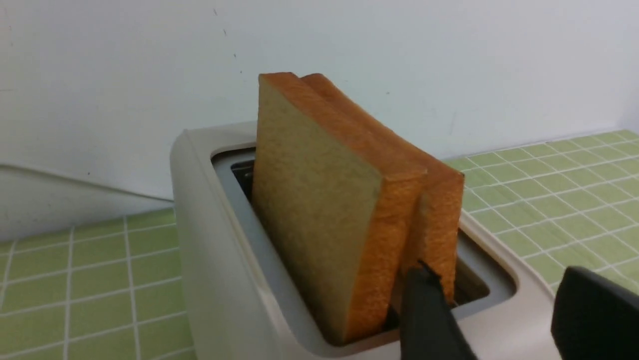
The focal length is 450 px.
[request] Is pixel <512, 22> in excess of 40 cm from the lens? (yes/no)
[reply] yes
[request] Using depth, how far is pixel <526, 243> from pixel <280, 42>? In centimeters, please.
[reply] 33.9 cm
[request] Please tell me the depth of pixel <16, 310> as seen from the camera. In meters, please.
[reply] 0.356 m
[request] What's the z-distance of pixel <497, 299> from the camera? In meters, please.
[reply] 0.173 m
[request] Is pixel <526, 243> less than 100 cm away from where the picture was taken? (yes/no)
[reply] yes
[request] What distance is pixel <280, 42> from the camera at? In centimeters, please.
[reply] 43.7 cm
